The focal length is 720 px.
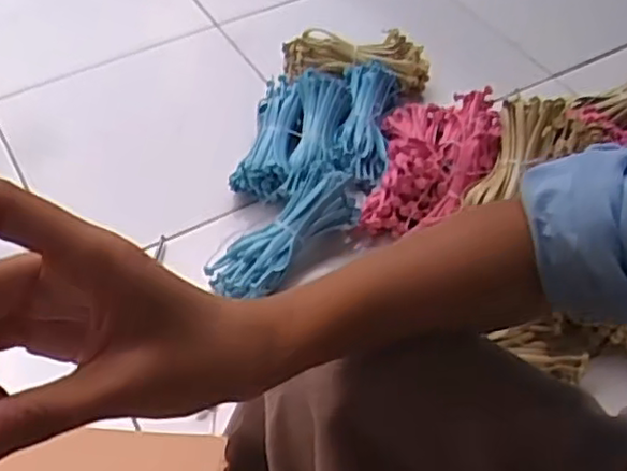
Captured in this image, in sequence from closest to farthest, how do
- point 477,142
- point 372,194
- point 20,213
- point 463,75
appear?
point 20,213, point 477,142, point 372,194, point 463,75

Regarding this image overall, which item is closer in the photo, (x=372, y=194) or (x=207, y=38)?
(x=372, y=194)

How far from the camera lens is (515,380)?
1.231 ft

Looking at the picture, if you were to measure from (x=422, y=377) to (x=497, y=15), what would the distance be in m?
1.209

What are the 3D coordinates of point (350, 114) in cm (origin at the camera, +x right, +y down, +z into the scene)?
(5.0, -16.4, 97.9)

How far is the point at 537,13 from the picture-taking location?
1.453m

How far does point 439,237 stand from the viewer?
1.158 feet

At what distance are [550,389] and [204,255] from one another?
0.581 m

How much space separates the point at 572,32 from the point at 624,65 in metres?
0.448

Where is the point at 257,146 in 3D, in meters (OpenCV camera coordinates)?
(-0.073, -0.115, 0.928)

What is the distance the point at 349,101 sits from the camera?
3.302 feet

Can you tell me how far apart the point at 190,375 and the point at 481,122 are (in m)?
0.655

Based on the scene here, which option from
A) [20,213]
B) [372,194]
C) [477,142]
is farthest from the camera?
[372,194]

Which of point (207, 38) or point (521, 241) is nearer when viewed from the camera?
point (521, 241)

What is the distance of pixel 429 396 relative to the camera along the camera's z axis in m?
0.355

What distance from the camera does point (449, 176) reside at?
0.850m

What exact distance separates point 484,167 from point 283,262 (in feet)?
0.823

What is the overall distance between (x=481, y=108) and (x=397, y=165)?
0.460 ft

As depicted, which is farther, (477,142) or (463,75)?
(463,75)

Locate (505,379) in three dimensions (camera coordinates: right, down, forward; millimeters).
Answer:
(98, 73, 373)

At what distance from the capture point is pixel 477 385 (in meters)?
0.364

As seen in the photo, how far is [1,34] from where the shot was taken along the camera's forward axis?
1.190 m

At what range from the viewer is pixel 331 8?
1.253 meters
